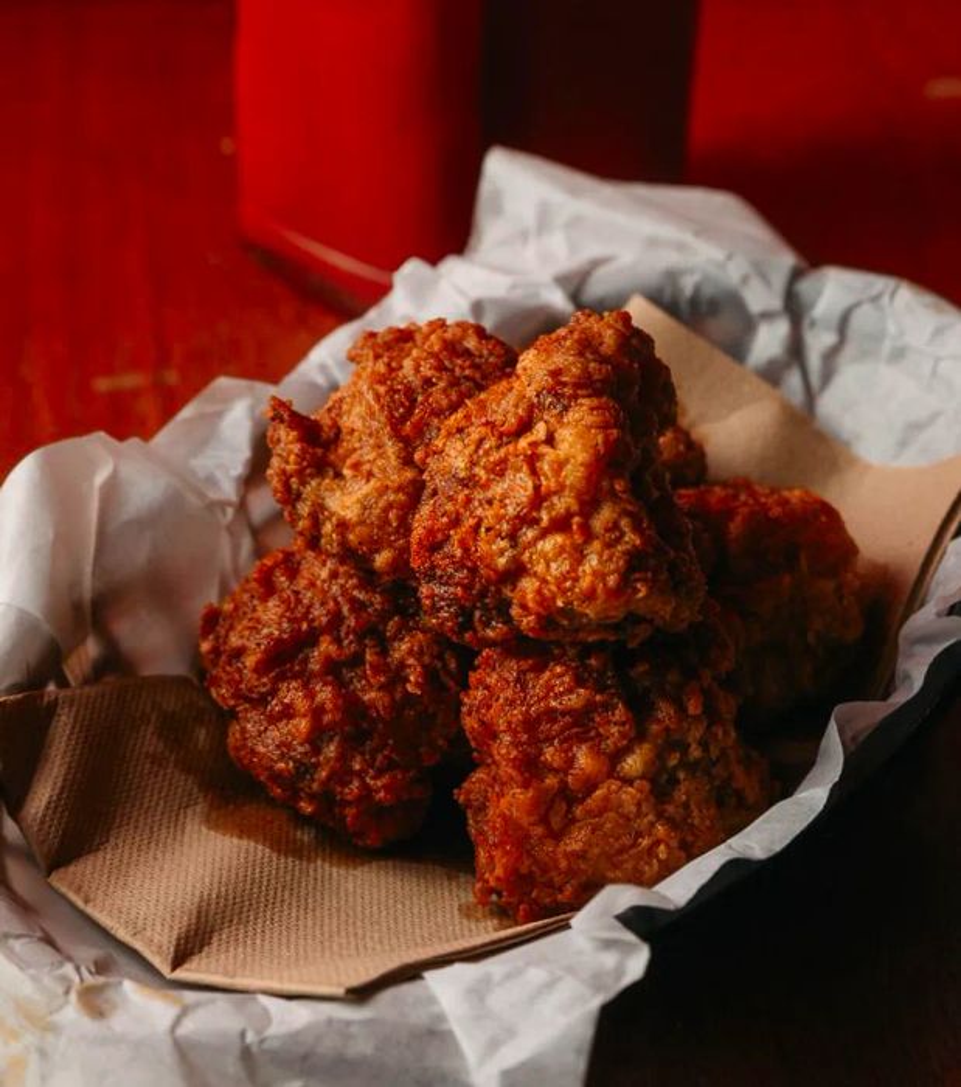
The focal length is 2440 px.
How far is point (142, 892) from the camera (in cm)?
52.7
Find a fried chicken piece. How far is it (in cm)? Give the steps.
Location: (558, 497)
Endpoints: (511, 637), (614, 314)
Apparent size = sqrt((614 - 511)^2 + (637 - 314)^2) = 339 px
Physical size ≈ 7.0 cm
Distance = focal length * physical size / apparent size = 2440 * 7.0 / 339 = 50.4 cm
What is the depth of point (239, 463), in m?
0.627
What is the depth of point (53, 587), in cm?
56.6
